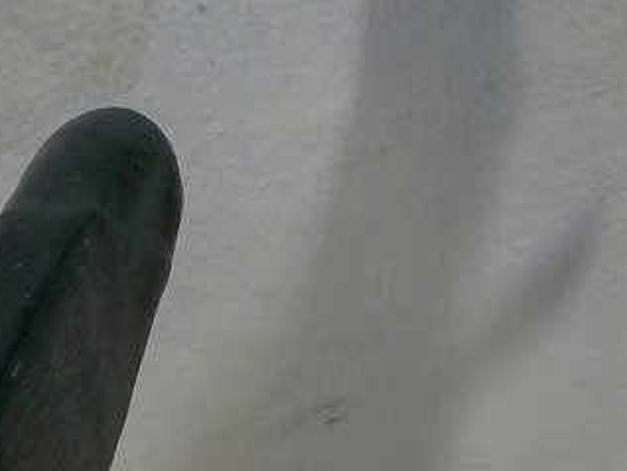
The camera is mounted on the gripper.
<question>How much distance separates the camera from the spot at pixel (154, 182)? A rough figure will do.</question>
<answer>4 inches.</answer>
<question>Now determine: the spot at pixel (127, 174) or the spot at pixel (227, 69), which is farther from the camera?</question>
<answer>The spot at pixel (227, 69).</answer>
<question>Farther one, the spot at pixel (444, 434) or the spot at pixel (515, 83)?</question>
<answer>The spot at pixel (444, 434).</answer>
